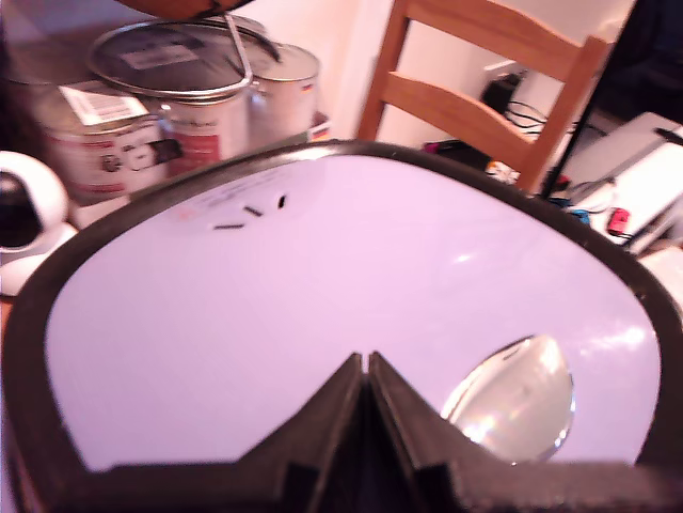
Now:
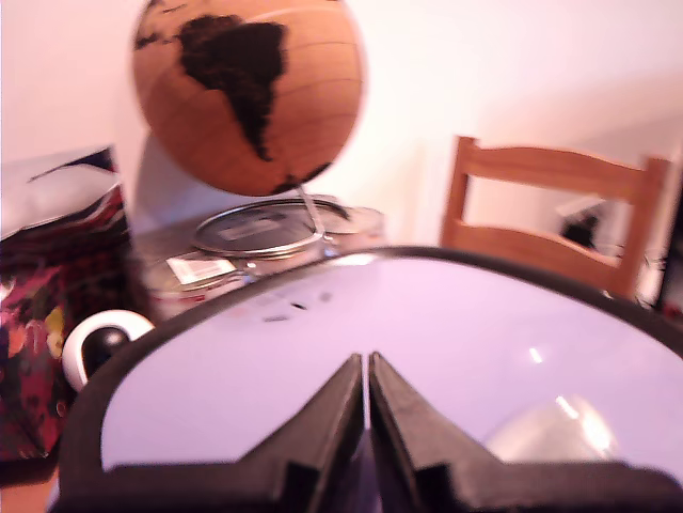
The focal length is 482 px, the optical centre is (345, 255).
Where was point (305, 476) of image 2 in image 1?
on the gripper
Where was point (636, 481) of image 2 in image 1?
on the gripper
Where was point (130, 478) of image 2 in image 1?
on the gripper
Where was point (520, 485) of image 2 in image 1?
on the gripper
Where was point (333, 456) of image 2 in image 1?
on the gripper
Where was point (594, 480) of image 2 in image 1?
on the gripper
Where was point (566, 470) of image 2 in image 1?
on the gripper
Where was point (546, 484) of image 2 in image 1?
on the gripper
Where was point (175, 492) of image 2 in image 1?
on the gripper
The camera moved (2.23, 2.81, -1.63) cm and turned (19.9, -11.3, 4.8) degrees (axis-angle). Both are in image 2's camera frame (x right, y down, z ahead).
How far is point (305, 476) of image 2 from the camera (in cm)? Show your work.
Match in image 1: it moves with the camera, so can't triangulate
Estimated depth ≈ 6.7 cm
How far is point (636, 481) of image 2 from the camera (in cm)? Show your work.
Match in image 1: it moves with the camera, so can't triangulate
Estimated depth ≈ 5.3 cm
